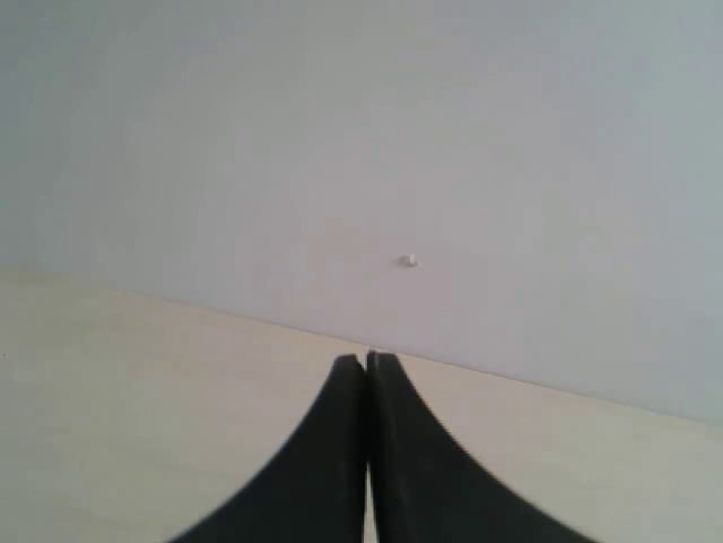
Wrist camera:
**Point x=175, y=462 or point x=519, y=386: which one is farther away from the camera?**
point x=519, y=386

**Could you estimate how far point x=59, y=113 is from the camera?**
around 599 millimeters

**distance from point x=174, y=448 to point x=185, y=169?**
around 307 millimeters

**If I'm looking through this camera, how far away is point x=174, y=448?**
around 446 millimeters

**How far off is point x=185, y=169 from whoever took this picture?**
around 623 millimeters

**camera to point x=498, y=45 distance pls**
around 587 millimeters

